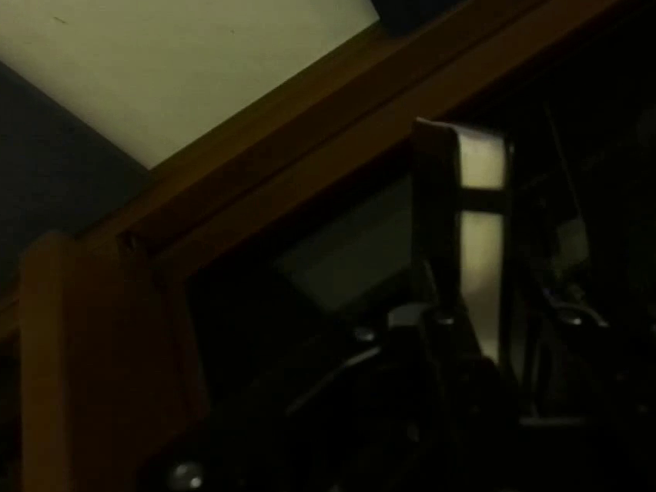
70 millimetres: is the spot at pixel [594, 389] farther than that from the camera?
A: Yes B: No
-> A
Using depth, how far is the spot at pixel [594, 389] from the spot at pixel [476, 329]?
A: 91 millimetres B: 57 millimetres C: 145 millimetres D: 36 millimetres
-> B
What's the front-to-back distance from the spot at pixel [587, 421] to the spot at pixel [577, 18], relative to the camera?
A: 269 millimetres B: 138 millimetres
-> A
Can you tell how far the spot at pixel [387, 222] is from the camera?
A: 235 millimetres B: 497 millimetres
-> B
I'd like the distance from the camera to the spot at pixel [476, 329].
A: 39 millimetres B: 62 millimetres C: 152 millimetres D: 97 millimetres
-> C
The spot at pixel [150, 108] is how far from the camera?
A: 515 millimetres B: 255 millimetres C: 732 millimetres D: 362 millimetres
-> D
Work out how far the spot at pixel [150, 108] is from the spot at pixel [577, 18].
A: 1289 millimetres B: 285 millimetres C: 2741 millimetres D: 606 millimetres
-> B
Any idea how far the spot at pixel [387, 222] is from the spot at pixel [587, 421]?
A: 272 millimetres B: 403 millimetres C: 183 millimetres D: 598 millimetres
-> B
